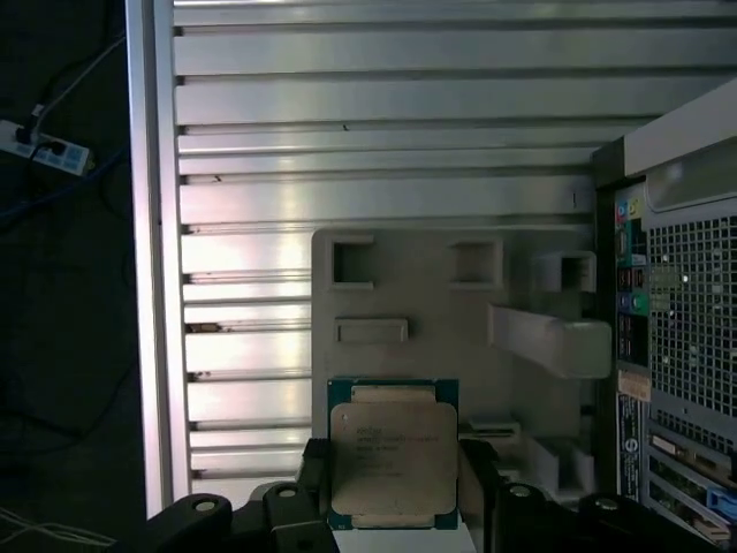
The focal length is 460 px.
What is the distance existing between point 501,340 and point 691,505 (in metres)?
0.162

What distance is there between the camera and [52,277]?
1159 mm

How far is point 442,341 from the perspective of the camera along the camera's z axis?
364 mm

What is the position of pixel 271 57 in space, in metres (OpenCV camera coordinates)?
(-0.076, -0.181, 0.363)

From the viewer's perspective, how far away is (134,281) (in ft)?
3.829

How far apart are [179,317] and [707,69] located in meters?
0.475

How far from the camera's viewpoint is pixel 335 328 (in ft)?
1.147

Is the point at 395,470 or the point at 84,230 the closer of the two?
the point at 395,470

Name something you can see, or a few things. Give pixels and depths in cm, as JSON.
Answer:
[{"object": "grey parts holder", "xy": [403, 289], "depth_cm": 36.2}, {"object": "slatted table", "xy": [347, 115], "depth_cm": 36.6}, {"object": "computer case", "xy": [679, 289], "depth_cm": 28.9}]

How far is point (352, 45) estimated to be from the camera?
1.197 ft

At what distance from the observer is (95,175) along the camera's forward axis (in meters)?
1.156

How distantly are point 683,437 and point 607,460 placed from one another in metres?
0.084

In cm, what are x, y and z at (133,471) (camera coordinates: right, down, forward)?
(-61.1, 49.3, 118.1)

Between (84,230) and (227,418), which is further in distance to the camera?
(84,230)

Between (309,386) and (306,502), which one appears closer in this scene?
(306,502)

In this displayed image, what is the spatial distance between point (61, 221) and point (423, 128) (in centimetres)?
114.1

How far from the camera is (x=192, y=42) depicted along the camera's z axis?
14.23 inches

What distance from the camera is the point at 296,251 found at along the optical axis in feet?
1.202
